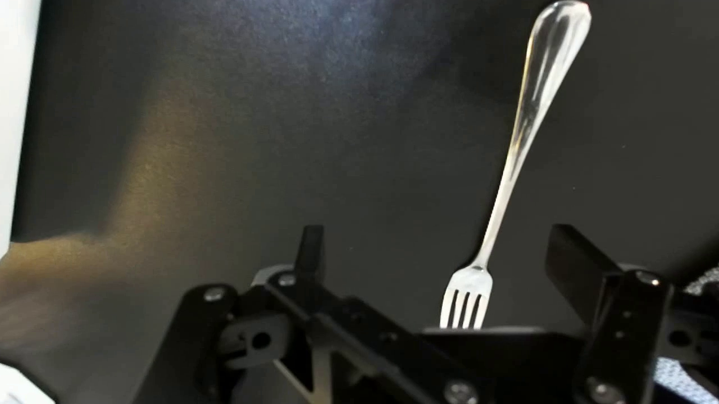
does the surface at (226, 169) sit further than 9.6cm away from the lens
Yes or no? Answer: yes
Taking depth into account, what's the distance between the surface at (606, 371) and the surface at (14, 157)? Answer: Roughly 28.6cm.
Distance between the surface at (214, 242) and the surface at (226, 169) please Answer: Just about 5.2cm.
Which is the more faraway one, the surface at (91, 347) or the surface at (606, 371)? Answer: The surface at (91, 347) is further away.
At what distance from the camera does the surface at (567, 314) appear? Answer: It's about 23.6cm away.
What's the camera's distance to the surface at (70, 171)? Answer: The depth is 23.9cm.
